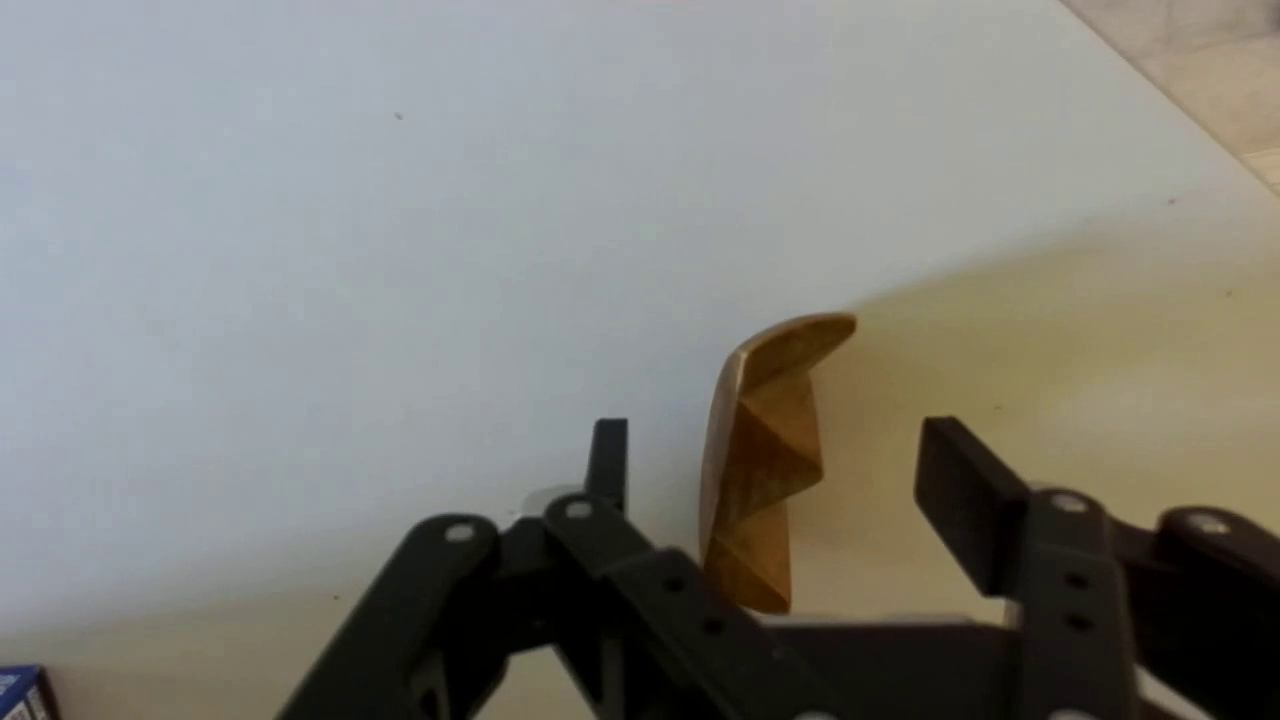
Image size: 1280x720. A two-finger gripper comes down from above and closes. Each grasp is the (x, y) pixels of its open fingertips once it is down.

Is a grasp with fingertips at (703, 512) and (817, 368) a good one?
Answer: No

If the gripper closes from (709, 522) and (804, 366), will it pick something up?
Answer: No

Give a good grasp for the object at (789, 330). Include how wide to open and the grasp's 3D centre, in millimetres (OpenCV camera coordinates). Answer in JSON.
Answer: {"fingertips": [[667, 429], [847, 455]], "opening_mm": 48, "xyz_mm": [30, 20, 188]}

